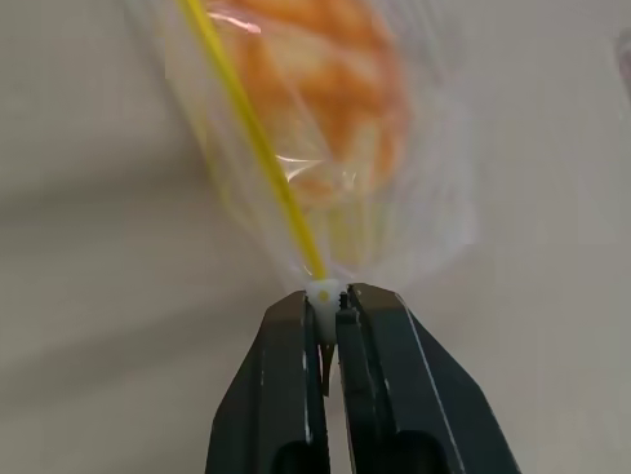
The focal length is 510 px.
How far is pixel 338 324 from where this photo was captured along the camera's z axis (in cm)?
8.3

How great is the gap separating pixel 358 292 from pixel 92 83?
0.10 meters

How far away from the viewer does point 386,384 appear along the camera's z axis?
6.6cm

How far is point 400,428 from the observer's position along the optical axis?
0.06 m

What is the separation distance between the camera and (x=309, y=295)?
95mm

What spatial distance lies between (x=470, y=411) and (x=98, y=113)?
0.13 meters

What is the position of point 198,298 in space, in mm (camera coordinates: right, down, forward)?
(-33, 17, 141)

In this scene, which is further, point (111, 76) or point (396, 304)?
point (111, 76)

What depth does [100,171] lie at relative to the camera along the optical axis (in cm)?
14.1

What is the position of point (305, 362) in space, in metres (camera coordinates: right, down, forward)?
(-0.001, 0.018, 0.071)

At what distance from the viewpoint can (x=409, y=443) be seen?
0.201ft

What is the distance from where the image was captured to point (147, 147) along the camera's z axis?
0.478 ft

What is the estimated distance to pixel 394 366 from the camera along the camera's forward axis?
0.227 ft

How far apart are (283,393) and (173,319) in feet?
0.26

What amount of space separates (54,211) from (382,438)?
110 millimetres

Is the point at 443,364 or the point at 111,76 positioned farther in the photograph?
the point at 111,76

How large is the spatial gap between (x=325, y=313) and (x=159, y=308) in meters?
0.06

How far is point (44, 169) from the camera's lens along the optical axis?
0.13 m

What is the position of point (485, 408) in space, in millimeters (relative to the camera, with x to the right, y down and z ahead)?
(22, 22, 66)
